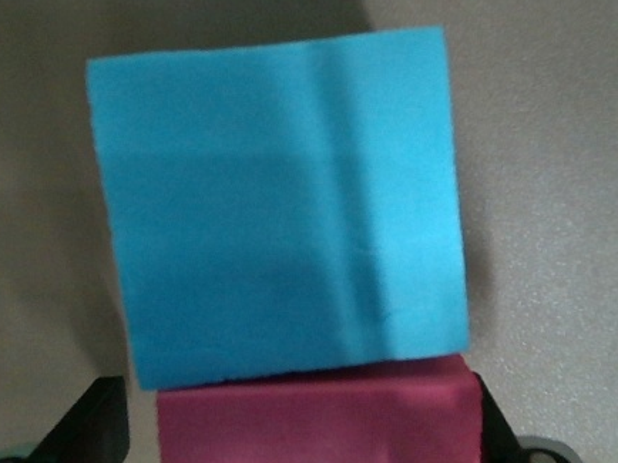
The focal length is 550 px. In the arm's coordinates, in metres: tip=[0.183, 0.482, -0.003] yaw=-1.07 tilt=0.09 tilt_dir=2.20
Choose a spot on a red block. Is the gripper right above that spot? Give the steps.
Red block: pixel (322, 445)
Spot straight below the gripper: (291, 381)
Gap right in the image ~ 0.016 m
Gap up in the image ~ 0.019 m (measured in the arm's xy plane; from this camera angle, the point appears below the landing spot)
Image right, in the arm's axes = (cos(yaw), sin(yaw)) = (cos(-1.07), sin(-1.07)) = (0.480, -0.877)
Image up, in the arm's axes = (-sin(yaw), cos(yaw)) = (0.877, 0.480)
Move = gap right * image right + gap up * image up = 0.016 * (0.480, -0.877) + 0.019 * (0.877, 0.480) = (0.024, -0.005) m
Target = tip + move = (0.183, 0.482) + (0.024, -0.005) = (0.207, 0.477) m
Distance to move = sqrt(0.024**2 + (-0.005)**2) = 0.025 m
Lined up (within 0.02 m)? 0.025 >= 0.02, so no
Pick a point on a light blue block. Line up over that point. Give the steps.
Light blue block: pixel (281, 217)
Spot straight below the gripper: (291, 381)
Gap right in the image ~ 0.009 m
Gap up in the image ~ 0.062 m
Image right, in the arm's axes = (cos(yaw), sin(yaw)) = (cos(-1.07), sin(-1.07)) = (0.480, -0.877)
Image up, in the arm's axes = (-sin(yaw), cos(yaw)) = (0.877, 0.480)
Move = gap right * image right + gap up * image up = 0.009 * (0.480, -0.877) + 0.062 * (0.877, 0.480) = (0.059, 0.022) m
Target = tip + move = (0.183, 0.482) + (0.059, 0.022) = (0.242, 0.504) m
Distance to move = sqrt(0.059**2 + 0.022**2) = 0.063 m
Lined up before the move (within 0.02 m)? 0.063 >= 0.02, so no
